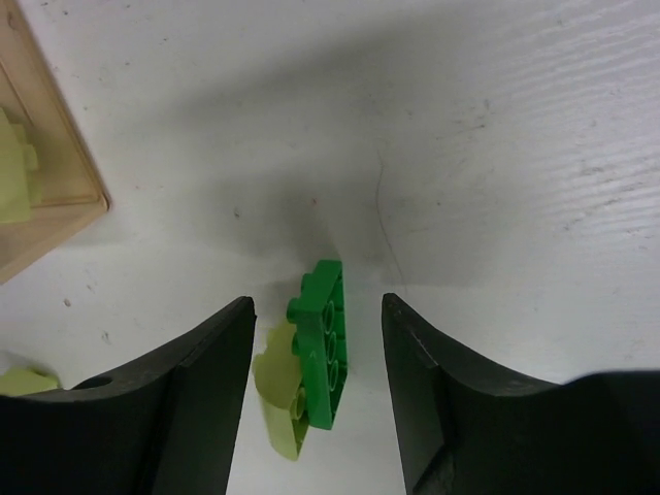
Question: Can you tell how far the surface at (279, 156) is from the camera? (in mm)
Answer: around 143 mm

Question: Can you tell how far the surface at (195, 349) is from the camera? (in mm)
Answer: around 94 mm

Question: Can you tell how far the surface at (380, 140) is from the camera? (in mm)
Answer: around 131 mm

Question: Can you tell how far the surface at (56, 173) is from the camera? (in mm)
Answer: around 171 mm

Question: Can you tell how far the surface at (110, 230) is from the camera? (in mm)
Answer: around 182 mm

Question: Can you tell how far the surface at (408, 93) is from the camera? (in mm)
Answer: around 122 mm

